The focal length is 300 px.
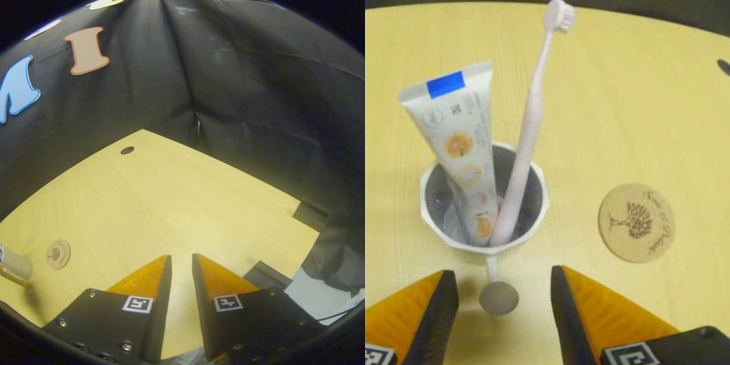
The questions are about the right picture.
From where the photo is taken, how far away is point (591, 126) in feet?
1.134

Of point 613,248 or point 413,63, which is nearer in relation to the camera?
point 613,248

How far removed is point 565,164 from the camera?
310 mm

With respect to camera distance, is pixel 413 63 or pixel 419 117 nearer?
pixel 419 117

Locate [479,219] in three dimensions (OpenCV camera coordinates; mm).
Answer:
(-45, 29, 191)

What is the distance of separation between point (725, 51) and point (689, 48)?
0.148 metres

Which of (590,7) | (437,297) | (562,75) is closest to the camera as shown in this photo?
(437,297)

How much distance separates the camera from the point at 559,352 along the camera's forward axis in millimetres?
214

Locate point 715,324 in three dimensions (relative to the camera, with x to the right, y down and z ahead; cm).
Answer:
(19.3, 18.5, 25.0)

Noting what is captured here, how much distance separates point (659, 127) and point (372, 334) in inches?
15.40

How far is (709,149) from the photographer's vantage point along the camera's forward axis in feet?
1.216

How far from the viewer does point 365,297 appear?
0.643 feet

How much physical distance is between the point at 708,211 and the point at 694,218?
2.7 centimetres

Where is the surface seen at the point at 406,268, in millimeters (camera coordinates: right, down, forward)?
(-116, 87, 220)

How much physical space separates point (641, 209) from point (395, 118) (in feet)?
0.980

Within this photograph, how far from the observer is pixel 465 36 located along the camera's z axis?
0.396 m

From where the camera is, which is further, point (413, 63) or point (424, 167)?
point (413, 63)

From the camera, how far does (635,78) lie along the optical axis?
1.363ft

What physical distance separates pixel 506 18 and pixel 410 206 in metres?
0.411

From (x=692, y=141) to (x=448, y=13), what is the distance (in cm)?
47.9

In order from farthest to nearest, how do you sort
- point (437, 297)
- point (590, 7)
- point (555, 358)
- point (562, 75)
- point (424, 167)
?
point (590, 7), point (562, 75), point (424, 167), point (555, 358), point (437, 297)

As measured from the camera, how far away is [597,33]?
1.527 ft

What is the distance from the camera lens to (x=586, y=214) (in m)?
0.287
